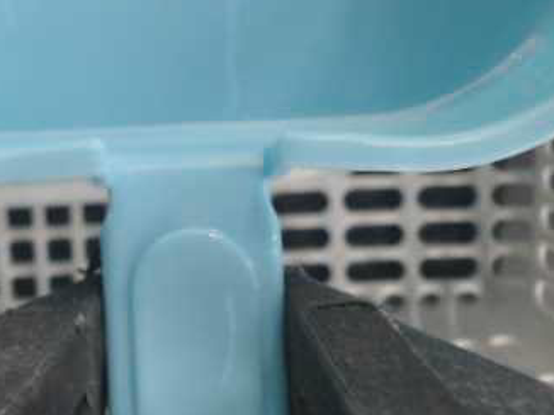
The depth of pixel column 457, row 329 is 40.8 centimeters.
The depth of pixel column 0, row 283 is 39.8 centimeters.
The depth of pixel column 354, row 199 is 41.0 centimeters.
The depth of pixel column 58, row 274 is 39.8 centimeters.
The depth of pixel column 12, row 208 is 39.5 centimeters.
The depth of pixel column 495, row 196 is 41.8 centimeters.
